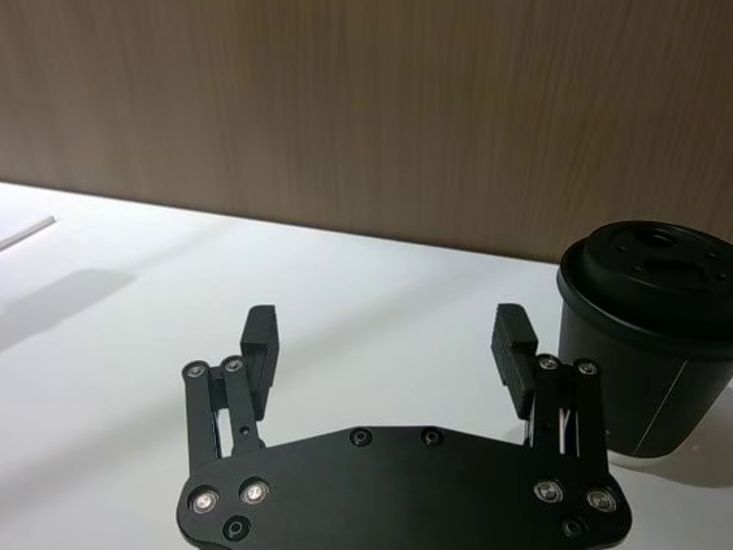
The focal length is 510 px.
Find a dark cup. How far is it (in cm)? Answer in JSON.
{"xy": [664, 307], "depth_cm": 19.9}
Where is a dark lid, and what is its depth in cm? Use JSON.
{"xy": [655, 278], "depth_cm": 20.6}
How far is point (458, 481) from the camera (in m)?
0.112
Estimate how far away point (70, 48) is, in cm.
46.4
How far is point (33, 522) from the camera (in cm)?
24.3
